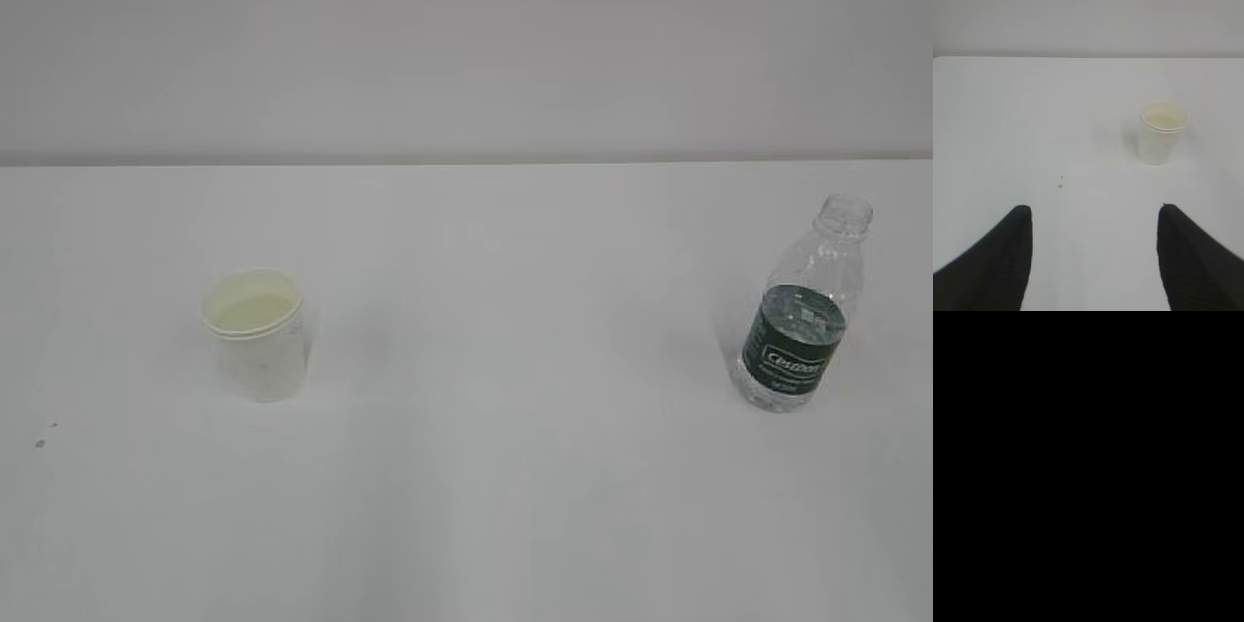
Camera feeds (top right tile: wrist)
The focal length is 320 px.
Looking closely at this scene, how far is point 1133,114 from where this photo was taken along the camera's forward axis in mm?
606

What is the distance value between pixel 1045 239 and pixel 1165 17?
56.2cm

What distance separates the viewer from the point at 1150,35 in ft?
2.432

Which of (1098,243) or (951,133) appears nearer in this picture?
(1098,243)

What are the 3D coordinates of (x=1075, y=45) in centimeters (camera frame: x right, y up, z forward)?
(-3.1, 26.1, 74.5)

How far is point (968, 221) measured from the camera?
431 mm

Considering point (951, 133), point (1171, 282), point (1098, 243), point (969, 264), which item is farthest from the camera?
point (951, 133)

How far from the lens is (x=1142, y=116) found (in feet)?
1.575

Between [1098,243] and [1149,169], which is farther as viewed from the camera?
[1149,169]

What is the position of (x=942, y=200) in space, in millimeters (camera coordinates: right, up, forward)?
(-205, -62, 454)

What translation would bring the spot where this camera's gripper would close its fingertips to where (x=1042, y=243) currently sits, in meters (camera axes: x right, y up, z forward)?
(-0.062, -0.084, 0.292)

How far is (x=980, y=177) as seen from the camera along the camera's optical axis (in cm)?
48.6

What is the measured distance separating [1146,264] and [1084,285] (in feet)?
0.265

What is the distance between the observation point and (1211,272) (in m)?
0.076

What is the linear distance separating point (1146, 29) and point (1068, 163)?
408 mm

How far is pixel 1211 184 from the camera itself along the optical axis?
1.615 feet

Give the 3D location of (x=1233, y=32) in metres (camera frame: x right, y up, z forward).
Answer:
(0.341, 0.289, 0.748)

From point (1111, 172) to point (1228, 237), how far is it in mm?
186

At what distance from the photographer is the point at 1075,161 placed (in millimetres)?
516

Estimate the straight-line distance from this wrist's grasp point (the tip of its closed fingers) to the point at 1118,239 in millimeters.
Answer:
313

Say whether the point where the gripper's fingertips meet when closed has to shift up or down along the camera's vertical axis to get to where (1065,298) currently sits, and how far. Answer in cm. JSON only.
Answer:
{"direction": "down", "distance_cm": 13.3}

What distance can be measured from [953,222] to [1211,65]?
2.077 ft

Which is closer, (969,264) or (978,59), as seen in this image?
(969,264)

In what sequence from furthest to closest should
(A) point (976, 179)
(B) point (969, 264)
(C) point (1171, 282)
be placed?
(A) point (976, 179)
(C) point (1171, 282)
(B) point (969, 264)

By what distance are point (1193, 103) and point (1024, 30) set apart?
1.321 ft

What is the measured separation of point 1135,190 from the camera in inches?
18.83

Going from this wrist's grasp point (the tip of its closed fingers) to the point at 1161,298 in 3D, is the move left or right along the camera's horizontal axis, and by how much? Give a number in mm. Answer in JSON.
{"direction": "right", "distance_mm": 81}
